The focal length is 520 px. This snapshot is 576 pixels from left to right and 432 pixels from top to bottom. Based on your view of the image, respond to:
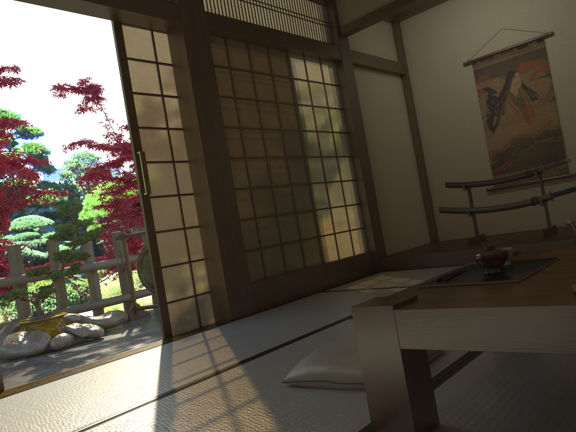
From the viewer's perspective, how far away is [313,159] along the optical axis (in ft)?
16.0

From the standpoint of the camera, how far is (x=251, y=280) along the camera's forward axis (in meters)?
4.07

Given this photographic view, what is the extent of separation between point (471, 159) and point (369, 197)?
1.51 metres

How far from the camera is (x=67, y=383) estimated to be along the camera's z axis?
2624 millimetres

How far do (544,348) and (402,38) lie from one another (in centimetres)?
596

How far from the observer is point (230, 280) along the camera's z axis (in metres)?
3.79

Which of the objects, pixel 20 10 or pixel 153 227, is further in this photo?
pixel 20 10

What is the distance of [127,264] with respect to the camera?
578cm

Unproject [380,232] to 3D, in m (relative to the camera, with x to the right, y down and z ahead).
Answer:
(0.96, 0.17, 5.39)

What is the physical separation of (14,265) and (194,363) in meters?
3.61

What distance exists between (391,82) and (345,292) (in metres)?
3.08

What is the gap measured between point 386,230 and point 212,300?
2449 mm

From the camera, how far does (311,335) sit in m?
2.79

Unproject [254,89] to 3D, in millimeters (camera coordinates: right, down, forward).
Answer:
(-284, -1080, 4416)

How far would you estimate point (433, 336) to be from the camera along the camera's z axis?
124 centimetres

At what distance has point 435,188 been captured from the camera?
631 centimetres

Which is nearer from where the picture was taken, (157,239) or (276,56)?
(157,239)

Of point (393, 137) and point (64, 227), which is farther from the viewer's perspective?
point (393, 137)

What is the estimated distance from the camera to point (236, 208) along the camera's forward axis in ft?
12.9

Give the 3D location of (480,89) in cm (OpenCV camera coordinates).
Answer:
(217, -142, 582)

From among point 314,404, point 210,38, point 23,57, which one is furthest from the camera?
point 23,57

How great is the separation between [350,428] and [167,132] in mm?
2857

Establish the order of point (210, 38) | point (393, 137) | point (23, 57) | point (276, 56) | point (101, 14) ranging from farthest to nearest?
point (23, 57) > point (393, 137) > point (276, 56) > point (210, 38) > point (101, 14)
